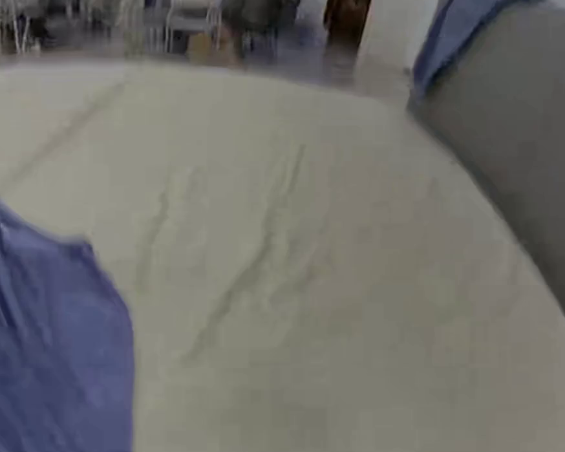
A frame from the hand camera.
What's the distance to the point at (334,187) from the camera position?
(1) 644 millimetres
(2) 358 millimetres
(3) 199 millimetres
1
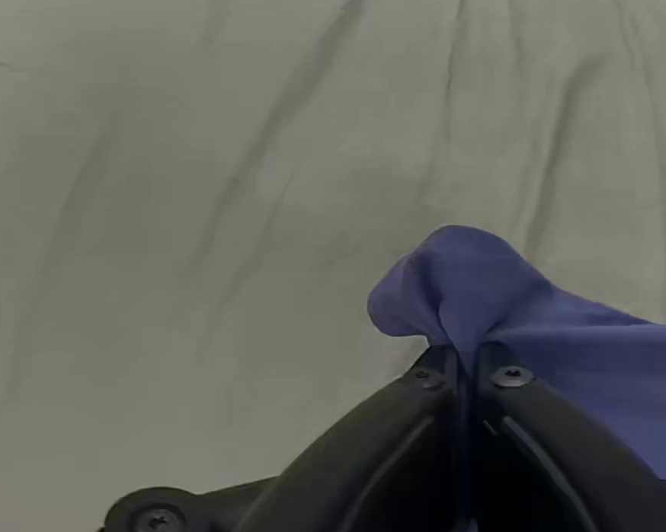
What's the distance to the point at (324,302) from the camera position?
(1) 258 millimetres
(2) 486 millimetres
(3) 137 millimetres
1
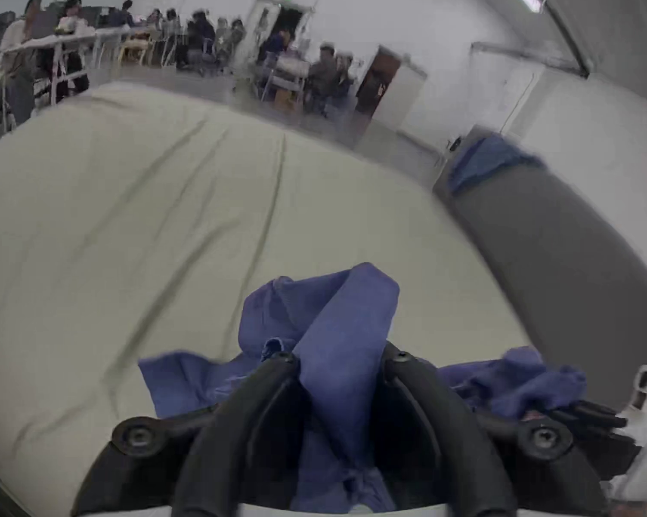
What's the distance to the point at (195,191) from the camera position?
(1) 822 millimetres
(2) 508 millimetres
2
